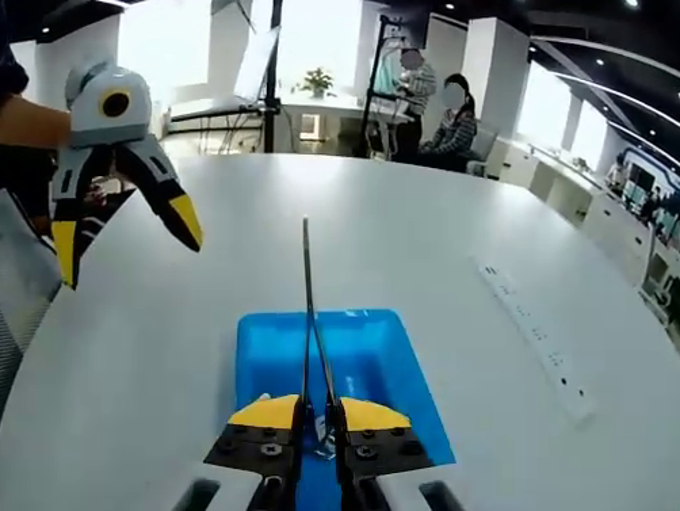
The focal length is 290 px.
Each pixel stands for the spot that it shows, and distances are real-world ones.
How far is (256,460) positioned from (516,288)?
0.416m

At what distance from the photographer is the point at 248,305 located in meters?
0.271

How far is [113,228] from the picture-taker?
0.343 metres

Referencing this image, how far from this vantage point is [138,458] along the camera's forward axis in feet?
0.409

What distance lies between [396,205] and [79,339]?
526 mm

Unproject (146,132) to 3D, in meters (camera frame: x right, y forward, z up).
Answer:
(-0.173, 0.200, 0.116)

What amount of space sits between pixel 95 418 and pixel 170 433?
72 millimetres

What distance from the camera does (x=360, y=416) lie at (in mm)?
90

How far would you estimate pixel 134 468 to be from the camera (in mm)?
117

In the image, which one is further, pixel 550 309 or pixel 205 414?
pixel 550 309

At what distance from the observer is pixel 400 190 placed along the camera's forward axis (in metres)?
0.592

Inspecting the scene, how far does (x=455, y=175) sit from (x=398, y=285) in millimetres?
609

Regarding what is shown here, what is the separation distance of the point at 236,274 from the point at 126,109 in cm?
21.0

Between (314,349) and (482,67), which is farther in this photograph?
(482,67)

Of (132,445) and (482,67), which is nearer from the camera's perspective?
(132,445)

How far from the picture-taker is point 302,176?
0.580m

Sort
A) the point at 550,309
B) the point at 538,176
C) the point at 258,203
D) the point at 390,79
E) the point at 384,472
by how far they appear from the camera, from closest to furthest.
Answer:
1. the point at 384,472
2. the point at 550,309
3. the point at 258,203
4. the point at 390,79
5. the point at 538,176

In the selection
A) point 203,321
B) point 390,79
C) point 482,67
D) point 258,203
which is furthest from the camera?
point 482,67

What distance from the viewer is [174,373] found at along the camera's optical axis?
0.192 metres

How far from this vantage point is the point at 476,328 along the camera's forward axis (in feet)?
0.947

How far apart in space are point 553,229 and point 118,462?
911mm

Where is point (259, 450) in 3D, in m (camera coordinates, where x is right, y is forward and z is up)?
(-0.022, 0.063, -0.054)

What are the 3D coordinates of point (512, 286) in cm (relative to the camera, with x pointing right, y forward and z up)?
(25.5, 36.6, -4.2)
